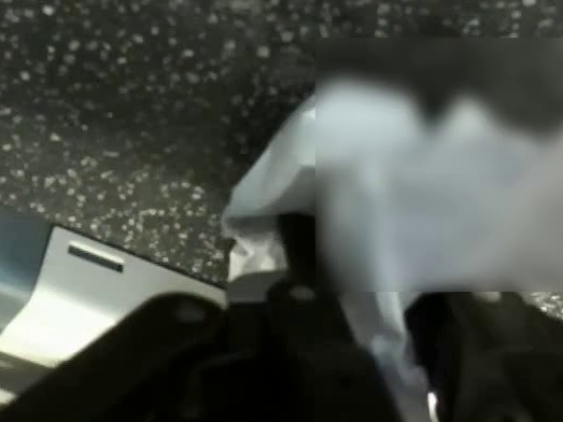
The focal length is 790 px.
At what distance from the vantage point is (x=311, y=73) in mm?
153

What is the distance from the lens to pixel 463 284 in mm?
141

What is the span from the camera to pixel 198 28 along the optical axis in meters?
0.145

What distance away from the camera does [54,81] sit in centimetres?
15.7

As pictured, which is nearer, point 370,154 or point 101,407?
point 101,407

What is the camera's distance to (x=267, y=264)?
0.159 metres

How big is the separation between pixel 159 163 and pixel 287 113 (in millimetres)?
34

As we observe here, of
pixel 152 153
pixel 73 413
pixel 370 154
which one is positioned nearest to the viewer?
pixel 73 413

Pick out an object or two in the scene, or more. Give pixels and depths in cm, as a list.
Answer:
- small crumpled paper [482, 210]: 14.1 cm

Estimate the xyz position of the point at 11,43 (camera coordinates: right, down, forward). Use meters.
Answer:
(-0.053, -0.033, 0.149)

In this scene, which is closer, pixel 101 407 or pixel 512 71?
pixel 101 407

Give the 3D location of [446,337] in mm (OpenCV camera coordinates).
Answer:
(28, 22, 143)

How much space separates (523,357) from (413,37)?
0.062 metres

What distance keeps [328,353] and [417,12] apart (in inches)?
2.63

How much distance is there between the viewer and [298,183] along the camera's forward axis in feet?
0.489

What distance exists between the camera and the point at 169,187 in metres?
0.184

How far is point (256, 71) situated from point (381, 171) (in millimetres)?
33

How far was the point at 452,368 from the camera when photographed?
0.142 metres
